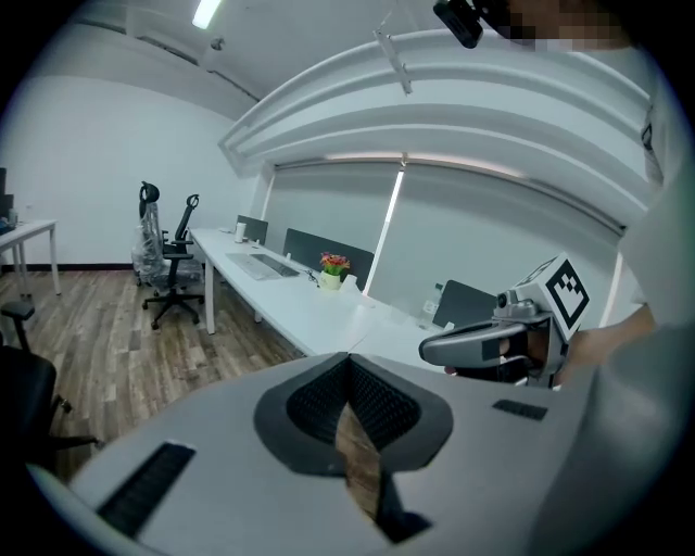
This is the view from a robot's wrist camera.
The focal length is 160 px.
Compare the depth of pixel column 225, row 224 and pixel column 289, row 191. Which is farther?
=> That would be pixel column 225, row 224.
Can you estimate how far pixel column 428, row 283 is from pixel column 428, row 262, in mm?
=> Around 144mm, point to point.
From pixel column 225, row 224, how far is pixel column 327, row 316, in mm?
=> approx 2736mm
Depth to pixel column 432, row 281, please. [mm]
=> It's about 1010mm away.
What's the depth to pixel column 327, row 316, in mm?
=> Somewhere near 592mm.
